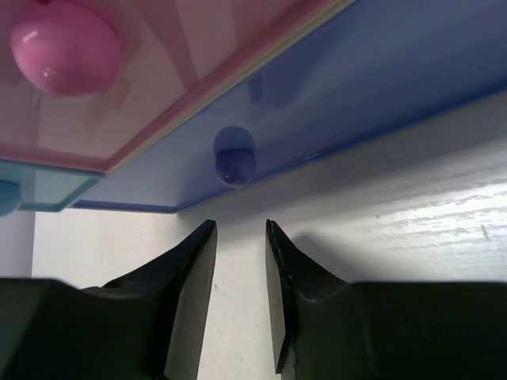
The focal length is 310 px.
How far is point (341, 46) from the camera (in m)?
0.076
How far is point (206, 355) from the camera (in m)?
0.202
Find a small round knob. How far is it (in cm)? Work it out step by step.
Position in the image: (9, 190)
Endpoints: (10, 183), (10, 213)
Size in the image = 213 - 183 = 30 px
Actual size ~ 1.3 cm
Depth = focal length * actual size / size in the image = 310 * 1.3 / 30 = 13.4 cm
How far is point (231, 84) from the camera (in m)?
0.084
